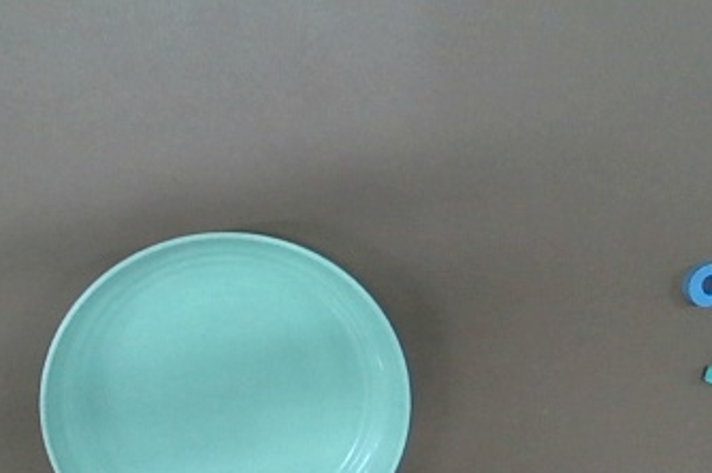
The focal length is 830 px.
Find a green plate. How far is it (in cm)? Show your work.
Pixel: (227, 382)
Endpoints: (41, 403), (408, 403)
Apparent size = 408 - 41 = 367 px
Physical size ≈ 19.6 cm
Depth = focal length * physical size / apparent size = 830 * 19.6 / 367 = 44.3 cm
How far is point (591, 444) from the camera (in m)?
0.485
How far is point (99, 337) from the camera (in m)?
0.444
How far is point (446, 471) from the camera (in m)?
0.486
